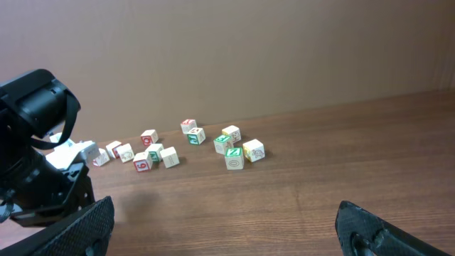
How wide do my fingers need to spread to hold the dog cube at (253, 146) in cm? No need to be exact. Approximately 4 cm
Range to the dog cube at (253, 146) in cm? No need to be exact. Approximately 44 cm
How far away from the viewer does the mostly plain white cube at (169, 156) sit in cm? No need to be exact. Approximately 48 cm
